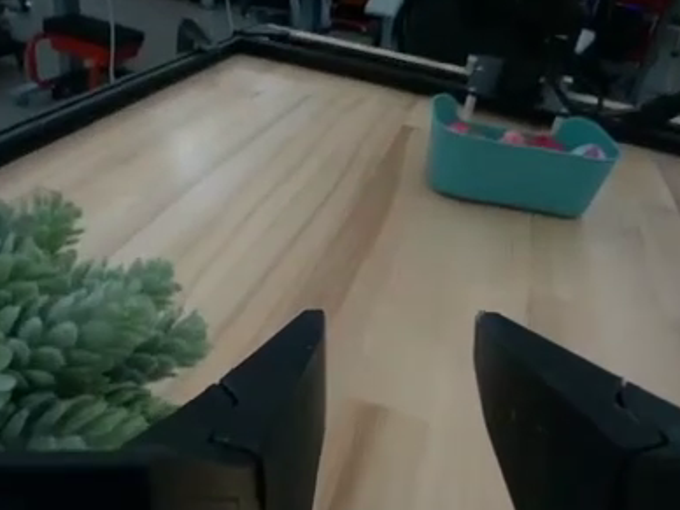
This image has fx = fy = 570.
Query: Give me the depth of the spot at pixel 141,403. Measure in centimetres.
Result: That's 13.3 centimetres.
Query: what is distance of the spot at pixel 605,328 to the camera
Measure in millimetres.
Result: It's about 353 millimetres away.
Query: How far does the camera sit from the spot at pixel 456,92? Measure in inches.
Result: The camera is 27.5 inches from the spot at pixel 456,92.
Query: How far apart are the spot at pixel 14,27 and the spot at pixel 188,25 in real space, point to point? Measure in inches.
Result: It's about 114.4 inches.
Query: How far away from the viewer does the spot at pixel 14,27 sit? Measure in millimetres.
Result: The camera is 2982 millimetres from the spot at pixel 14,27.
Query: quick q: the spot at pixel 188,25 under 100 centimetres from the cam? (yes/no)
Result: Yes.
